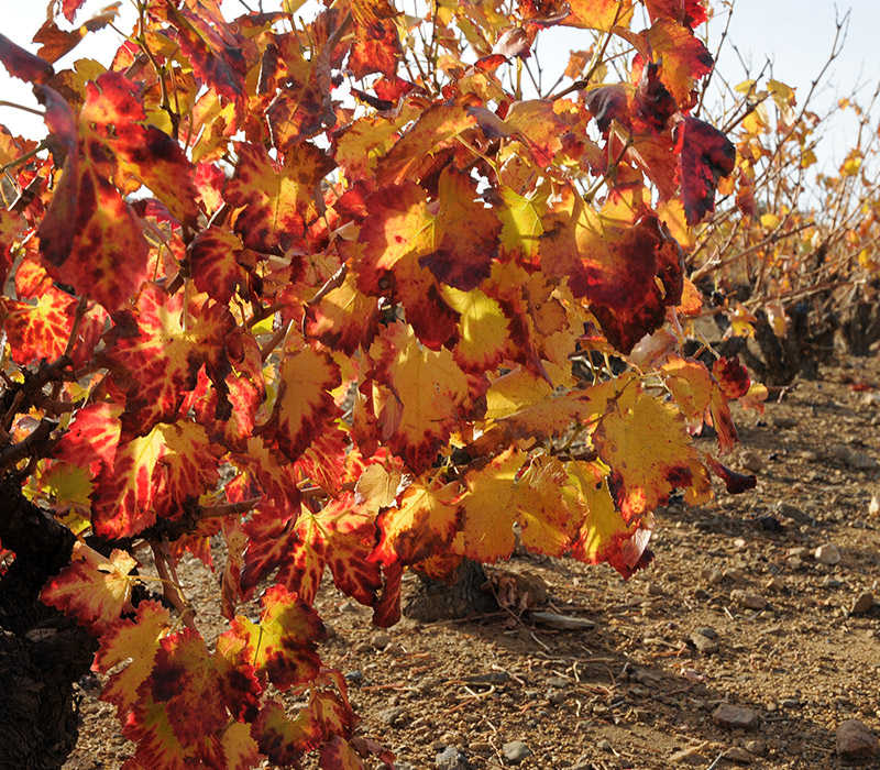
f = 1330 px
What is the depth value of the red leaf at pixel (200, 688)? Measure in inches.

Approximately 43 in.

Along the viewing direction, how far away is the autumn leaf at pixel (415, 396)? Measure in inches.

Approximately 39 in.

What's the depth to the vine leaf at pixel (165, 354)? Measure in inches.

Approximately 39 in.

depth from camera for the surface at (541, 494)
Measure in inches.

Approximately 43 in.

the camera and the surface at (463, 240) more than 80 in apart? (yes/no)

No.

Distance, the red leaf at pixel (200, 688) to the autumn leaf at pixel (415, 396)? Measure in inches.

Approximately 13 in.

